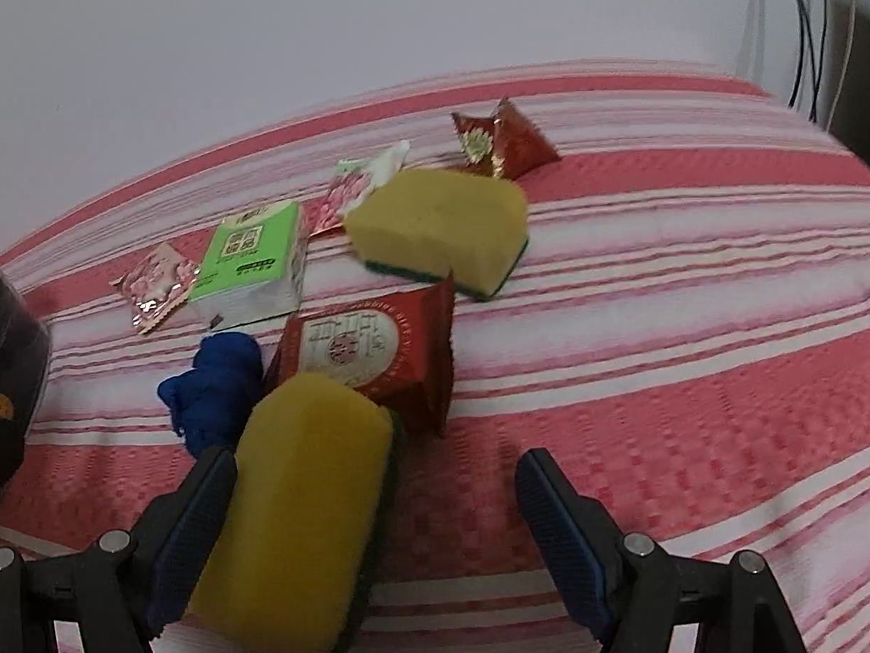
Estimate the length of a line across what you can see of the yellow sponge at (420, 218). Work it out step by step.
Real span ≈ 7.4 cm
Opposite edges: (364, 202), (524, 247)
Span in the image = √((524 - 364)² + (247 - 202)²) = 166 px
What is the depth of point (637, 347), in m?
0.15
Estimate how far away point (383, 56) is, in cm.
34.7
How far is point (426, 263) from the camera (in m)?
0.18
